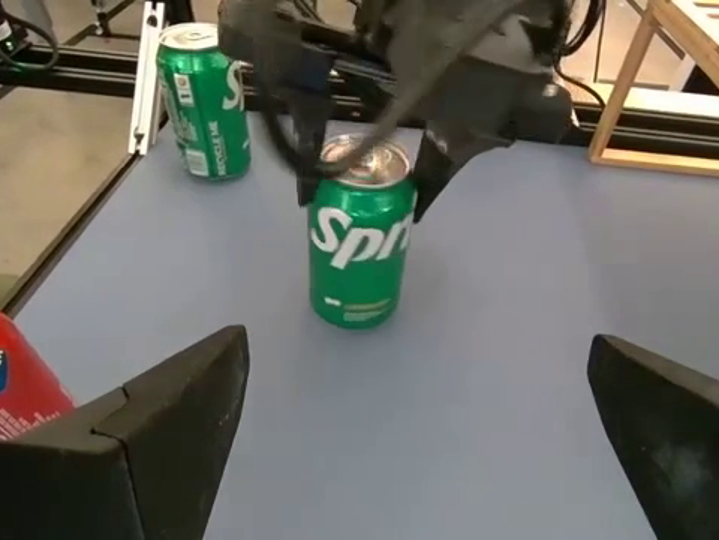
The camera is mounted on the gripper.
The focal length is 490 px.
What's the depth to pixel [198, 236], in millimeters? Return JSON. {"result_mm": 407}
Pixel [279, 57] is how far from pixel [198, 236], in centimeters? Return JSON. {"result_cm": 22.1}
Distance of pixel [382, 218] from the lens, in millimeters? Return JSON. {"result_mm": 278}
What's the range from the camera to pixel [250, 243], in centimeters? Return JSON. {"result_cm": 40.4}
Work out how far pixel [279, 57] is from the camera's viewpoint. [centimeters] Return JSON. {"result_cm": 22.1}
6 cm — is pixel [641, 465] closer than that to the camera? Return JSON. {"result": false}
